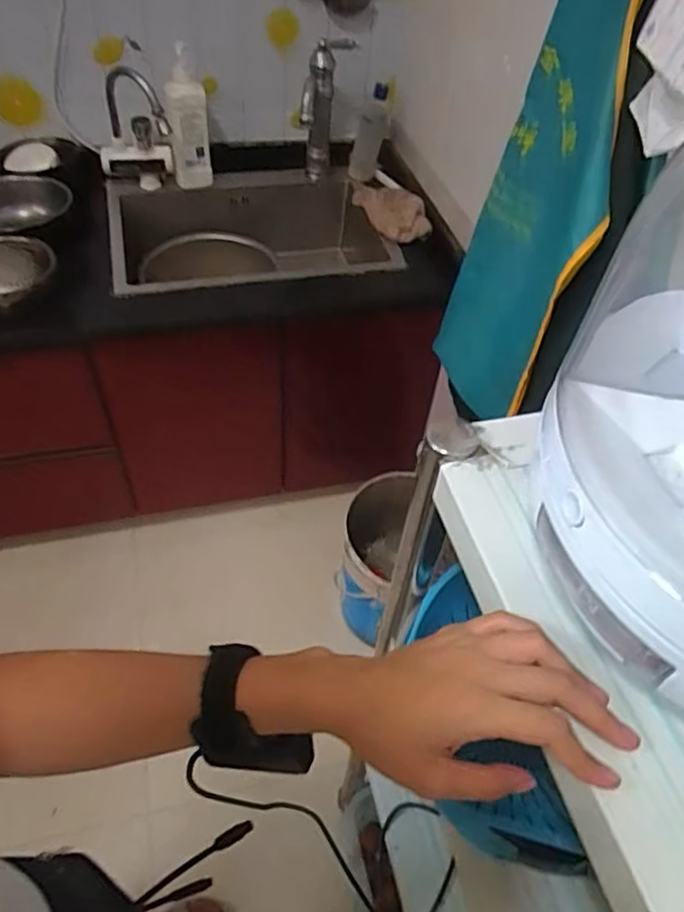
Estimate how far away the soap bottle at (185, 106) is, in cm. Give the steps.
Edges: (180, 41), (192, 189)
True size: about 31.8 cm
Apparent size = sqrt((192 - 180)^2 + (189 - 41)^2) = 148 px
Focal length: about 640 px
Distance = focal length * true size / apparent size = 640 * 31.8 / 148 = 137.5 cm
